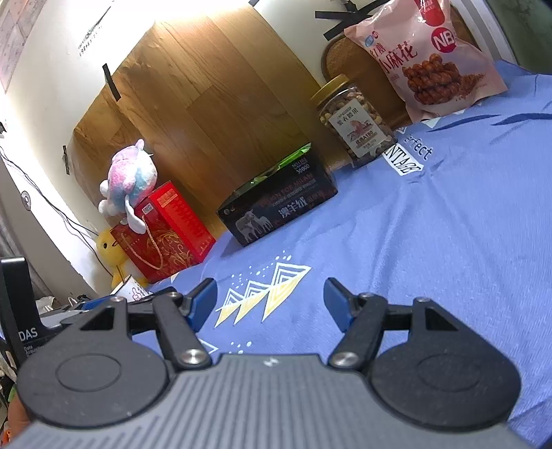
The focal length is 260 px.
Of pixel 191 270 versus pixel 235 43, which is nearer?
pixel 235 43

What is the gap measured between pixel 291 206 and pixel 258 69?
0.827ft

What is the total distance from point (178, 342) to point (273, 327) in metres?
0.18

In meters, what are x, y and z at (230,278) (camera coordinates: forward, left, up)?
(0.382, 0.061, -0.084)

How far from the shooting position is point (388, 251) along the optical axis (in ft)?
0.68

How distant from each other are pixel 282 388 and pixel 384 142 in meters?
0.41

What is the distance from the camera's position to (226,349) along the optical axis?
0.793 feet

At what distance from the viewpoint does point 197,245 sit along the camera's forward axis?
552 mm

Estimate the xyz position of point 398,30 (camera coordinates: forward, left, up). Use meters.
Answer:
(0.261, -0.188, 0.282)

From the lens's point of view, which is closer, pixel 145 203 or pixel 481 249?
pixel 481 249

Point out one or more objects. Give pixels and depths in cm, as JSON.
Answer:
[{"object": "bag", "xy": [428, 55], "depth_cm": 26.1}, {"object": "jar", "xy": [355, 121], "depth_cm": 37.5}]

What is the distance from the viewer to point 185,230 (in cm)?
54.1

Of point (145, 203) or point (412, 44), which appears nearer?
point (412, 44)

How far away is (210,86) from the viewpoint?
433mm

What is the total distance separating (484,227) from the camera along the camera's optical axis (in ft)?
0.47

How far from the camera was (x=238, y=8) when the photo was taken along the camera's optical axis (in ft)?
1.12

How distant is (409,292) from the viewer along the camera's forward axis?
159mm

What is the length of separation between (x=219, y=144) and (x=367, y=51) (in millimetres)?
337
